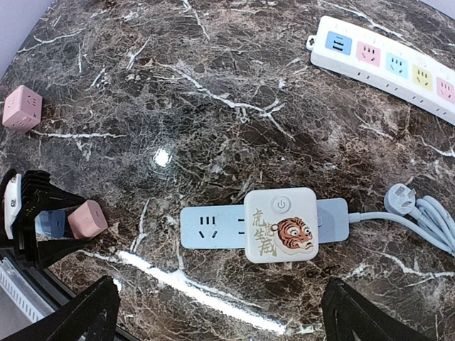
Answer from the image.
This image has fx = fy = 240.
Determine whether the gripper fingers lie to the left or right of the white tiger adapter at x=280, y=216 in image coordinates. left
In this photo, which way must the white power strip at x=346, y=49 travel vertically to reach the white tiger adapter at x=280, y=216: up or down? down
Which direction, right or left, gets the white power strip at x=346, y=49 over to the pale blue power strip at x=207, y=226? left
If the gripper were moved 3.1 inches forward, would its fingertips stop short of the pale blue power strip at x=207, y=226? Yep
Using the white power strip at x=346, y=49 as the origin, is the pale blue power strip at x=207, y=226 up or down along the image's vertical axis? down
